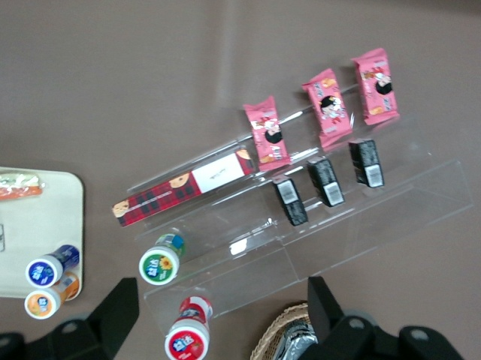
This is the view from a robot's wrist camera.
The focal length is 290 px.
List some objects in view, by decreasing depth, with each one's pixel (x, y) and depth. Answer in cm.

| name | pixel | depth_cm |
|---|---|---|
| white tray | [34, 227] | 57.9 |
| wicker basket | [266, 349] | 56.6 |
| silver foil packet | [298, 335] | 52.8 |
| pink snack packet | [263, 118] | 49.2 |
| pink snack packet | [323, 90] | 49.0 |
| pink snack packet | [373, 70] | 48.5 |
| red plaid box | [204, 178] | 45.9 |
| black small box | [285, 190] | 43.1 |
| black small box | [321, 171] | 42.7 |
| black small box | [364, 154] | 42.7 |

